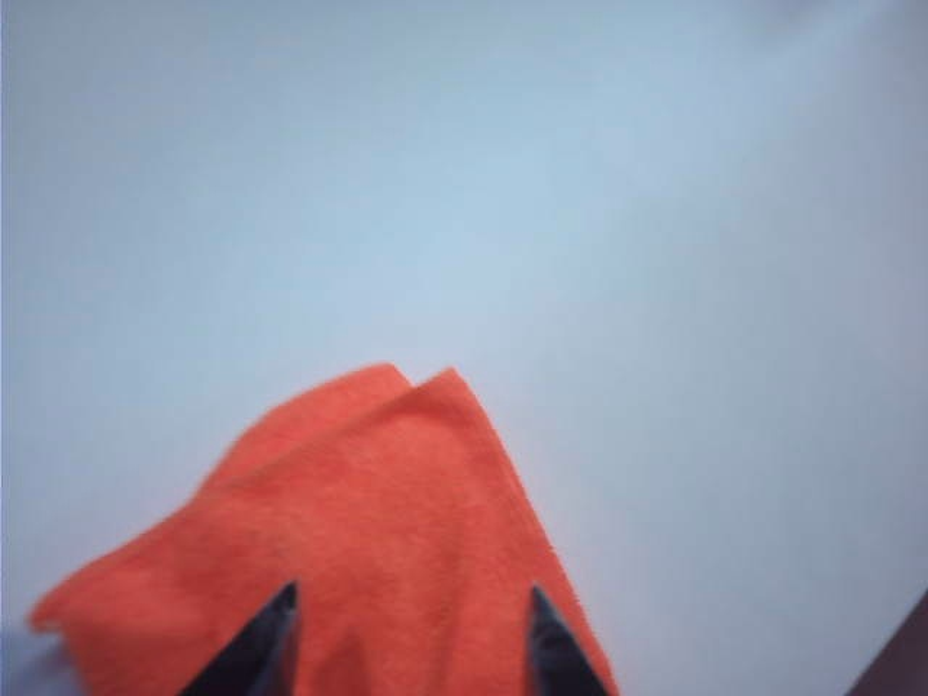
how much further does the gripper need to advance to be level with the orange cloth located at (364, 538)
Approximately 0.084m
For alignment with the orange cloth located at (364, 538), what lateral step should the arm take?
Left: 0.026m
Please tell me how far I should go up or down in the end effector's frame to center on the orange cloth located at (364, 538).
Down: 0.070m
